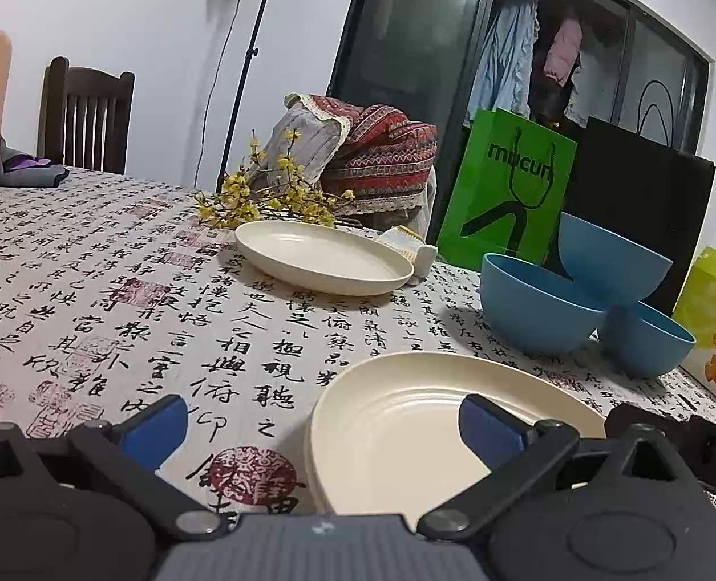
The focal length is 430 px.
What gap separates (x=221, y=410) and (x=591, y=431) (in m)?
0.226

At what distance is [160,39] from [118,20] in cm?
33.2

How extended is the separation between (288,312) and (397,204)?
0.938m

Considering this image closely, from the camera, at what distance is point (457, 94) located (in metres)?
2.024

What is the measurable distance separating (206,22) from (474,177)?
1590 millimetres

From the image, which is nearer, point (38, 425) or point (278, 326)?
point (38, 425)

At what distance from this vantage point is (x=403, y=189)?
1.213 meters

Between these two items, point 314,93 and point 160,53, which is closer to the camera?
point 160,53

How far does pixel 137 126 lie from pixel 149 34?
33.7cm

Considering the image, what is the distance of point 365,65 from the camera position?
6.428 ft

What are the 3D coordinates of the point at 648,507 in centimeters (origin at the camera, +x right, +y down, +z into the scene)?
(5.2, 3.7, 5.4)

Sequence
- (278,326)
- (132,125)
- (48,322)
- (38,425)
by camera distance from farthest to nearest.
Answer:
1. (132,125)
2. (278,326)
3. (48,322)
4. (38,425)

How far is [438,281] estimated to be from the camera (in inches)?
22.95

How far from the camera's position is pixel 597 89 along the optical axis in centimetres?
258.5

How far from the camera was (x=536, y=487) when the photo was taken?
72mm

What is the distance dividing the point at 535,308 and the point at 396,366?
0.188m

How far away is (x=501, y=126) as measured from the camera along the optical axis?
2.063 ft

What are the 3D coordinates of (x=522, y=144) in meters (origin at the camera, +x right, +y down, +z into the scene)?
(0.274, -0.239, 0.638)

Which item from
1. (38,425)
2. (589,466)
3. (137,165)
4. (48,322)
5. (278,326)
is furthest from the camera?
(137,165)

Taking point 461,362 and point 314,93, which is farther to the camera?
point 314,93

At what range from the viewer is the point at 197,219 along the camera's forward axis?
1.818ft

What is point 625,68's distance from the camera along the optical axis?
1.966 m

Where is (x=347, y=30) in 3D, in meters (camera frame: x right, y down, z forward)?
(-0.031, -1.304, 1.858)
